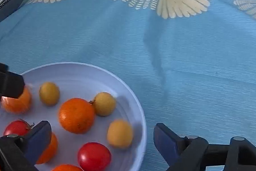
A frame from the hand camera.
Does the yellow fruit at (120, 133) surpass 0.49 in in width?
A. No
B. Yes
-> B
Can you tell how far the pale blue plate at (133, 104) is from the camera?
A. 8 in
B. 5 in
-> A
